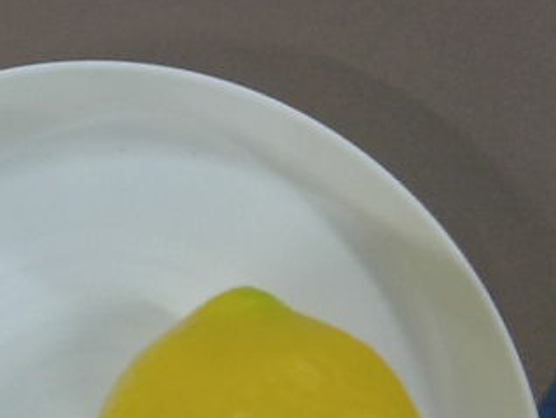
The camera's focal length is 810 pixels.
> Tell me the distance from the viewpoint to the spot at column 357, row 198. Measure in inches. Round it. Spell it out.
seven inches
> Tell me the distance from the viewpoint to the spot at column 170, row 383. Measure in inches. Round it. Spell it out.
six inches
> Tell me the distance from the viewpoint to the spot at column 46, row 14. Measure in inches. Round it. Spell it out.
seven inches
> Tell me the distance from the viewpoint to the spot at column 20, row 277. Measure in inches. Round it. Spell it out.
seven inches
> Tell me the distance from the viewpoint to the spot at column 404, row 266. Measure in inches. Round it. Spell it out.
seven inches
